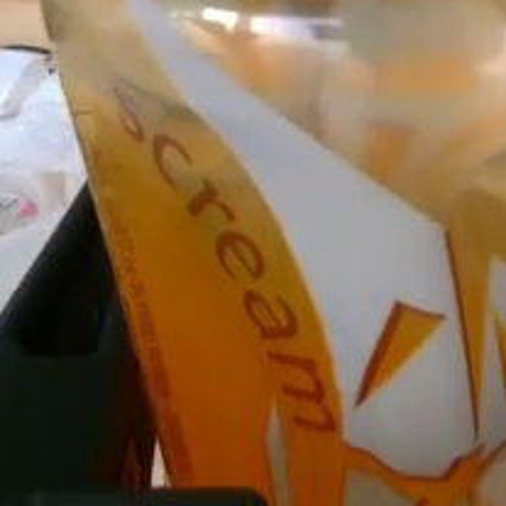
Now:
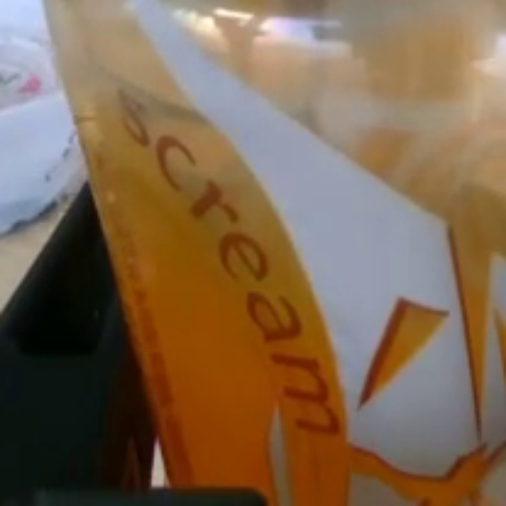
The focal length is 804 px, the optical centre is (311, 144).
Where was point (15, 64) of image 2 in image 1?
[14, 191]
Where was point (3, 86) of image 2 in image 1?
[4, 212]
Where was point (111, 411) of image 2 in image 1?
on the gripper
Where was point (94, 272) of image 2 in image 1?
on the gripper
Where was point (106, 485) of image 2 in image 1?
on the gripper
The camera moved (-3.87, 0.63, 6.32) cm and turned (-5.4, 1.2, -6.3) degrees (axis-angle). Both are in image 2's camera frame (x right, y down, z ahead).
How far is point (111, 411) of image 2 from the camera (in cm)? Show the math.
Match in image 1: it moves with the camera, so can't triangulate
Estimated depth ~ 7.5 cm
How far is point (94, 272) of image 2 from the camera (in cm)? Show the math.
Match in image 1: it moves with the camera, so can't triangulate
Estimated depth ~ 9.1 cm
